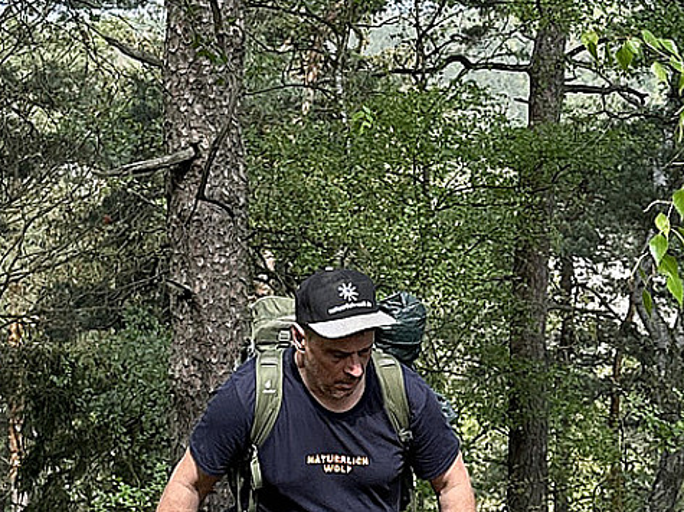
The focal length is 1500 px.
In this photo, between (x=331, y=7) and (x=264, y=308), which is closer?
(x=264, y=308)

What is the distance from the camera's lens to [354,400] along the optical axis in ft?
16.0

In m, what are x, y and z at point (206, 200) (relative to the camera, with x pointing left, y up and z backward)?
(0.82, 0.34, -9.28)

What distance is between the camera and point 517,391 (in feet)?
49.9

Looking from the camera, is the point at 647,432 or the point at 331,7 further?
the point at 647,432

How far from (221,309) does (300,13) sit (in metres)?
2.74

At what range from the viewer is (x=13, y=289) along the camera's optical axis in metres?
14.3

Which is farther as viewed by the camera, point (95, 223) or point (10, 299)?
point (10, 299)

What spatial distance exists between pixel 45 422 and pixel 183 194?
8.30 m

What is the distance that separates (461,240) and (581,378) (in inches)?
122

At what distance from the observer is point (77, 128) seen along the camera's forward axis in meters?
15.2

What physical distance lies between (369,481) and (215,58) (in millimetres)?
4095

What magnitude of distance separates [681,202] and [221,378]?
22.1 ft

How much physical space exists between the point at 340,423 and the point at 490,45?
1112cm

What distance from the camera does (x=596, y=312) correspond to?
715 inches

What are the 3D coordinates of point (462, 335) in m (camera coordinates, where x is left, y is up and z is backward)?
(-1.23, -0.81, -15.10)

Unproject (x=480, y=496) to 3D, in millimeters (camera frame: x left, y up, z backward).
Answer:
(-1633, -2842, -17536)

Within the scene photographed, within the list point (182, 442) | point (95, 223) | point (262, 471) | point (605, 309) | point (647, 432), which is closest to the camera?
point (262, 471)

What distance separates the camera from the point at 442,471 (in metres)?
5.01

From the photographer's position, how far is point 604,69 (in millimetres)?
13282

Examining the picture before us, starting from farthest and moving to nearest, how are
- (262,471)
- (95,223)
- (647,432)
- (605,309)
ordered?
(605,309), (647,432), (95,223), (262,471)

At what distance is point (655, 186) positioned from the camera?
16263 mm

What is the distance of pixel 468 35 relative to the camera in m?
15.1
